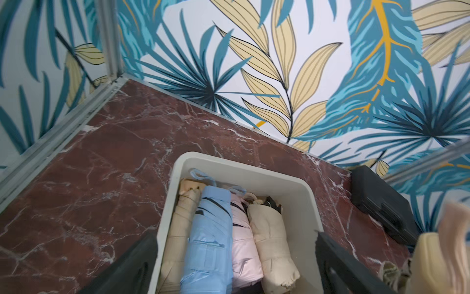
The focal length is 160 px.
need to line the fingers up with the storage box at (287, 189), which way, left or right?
right

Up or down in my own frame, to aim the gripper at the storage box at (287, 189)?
It's down.

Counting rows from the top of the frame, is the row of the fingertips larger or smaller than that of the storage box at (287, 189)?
The row number is larger for the fingertips.

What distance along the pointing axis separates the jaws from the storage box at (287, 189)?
23.4 cm from the fingertips.

